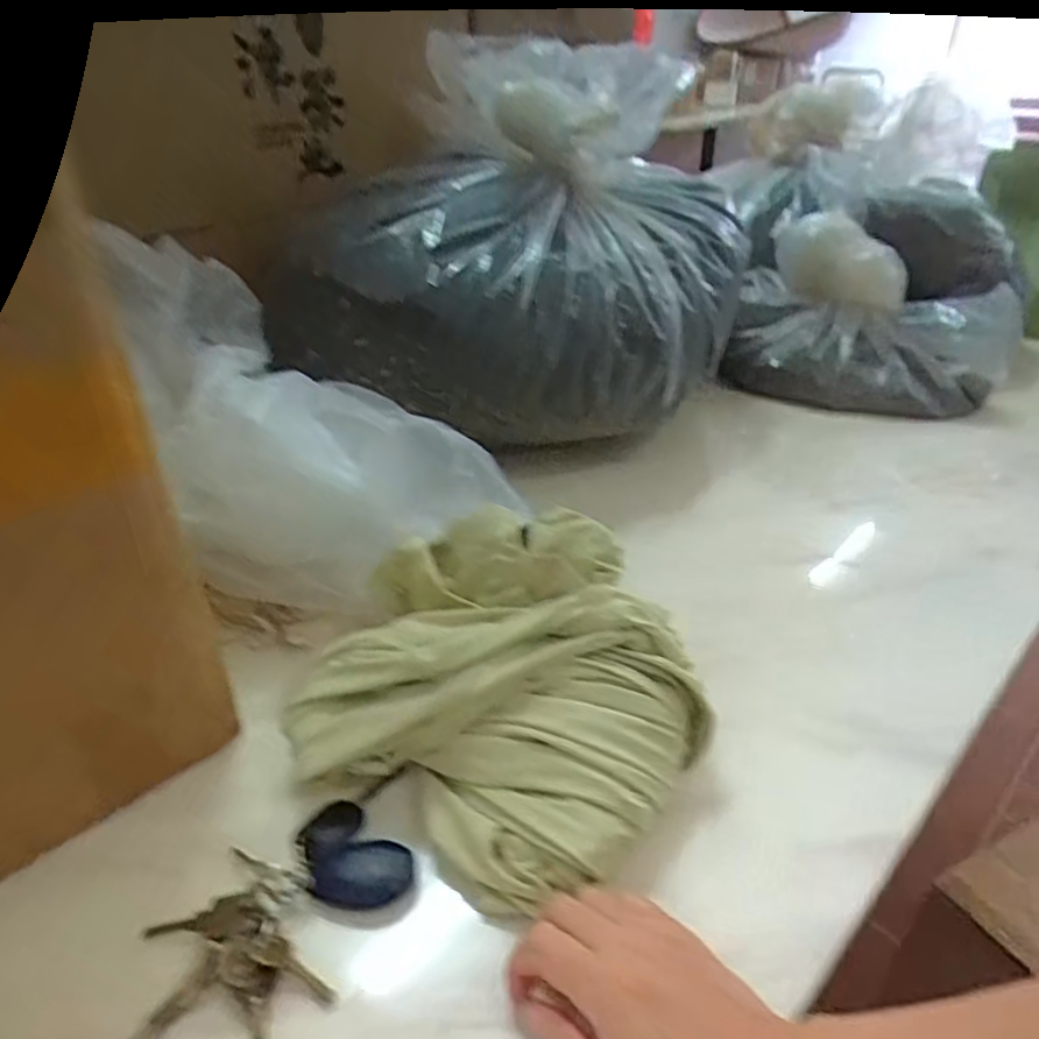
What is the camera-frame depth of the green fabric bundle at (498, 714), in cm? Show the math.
Opposite edges: (620, 550), (422, 823)
True size parallel to the image plane ≈ 20.8 cm
Size in pixels = √((620 - 422)² + (823 - 550)²) = 337 px
Focal length ≈ 750 px
Distance from the camera = focal length · true size / size in pixels = 750 · 20.8 / 337 = 46.3 cm
